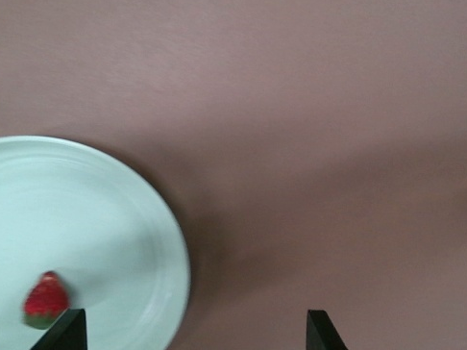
what sideways move puts the gripper in line with the plate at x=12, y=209?
Options: 0.135 metres left | 0.135 metres right
0.135 metres left
How far laterally do the gripper fingers have to travel to be aligned with the strawberry at x=46, y=302?
Options: 0.107 metres left | 0.107 metres right
0.107 metres left
In the approach direction, what's the distance between the fingertips and the strawberry at x=46, y=302?
Options: 0.038 metres | 0.008 metres | 0.082 metres | 0.017 metres
0.082 metres
how far till the fingertips are even with the plate
Options: 0.208 metres | 0.095 metres
0.095 metres
How far vertically does the plate sit from the gripper's forward line, in the gripper's own frame?
Options: 0.032 metres down | 0.032 metres up
0.032 metres up
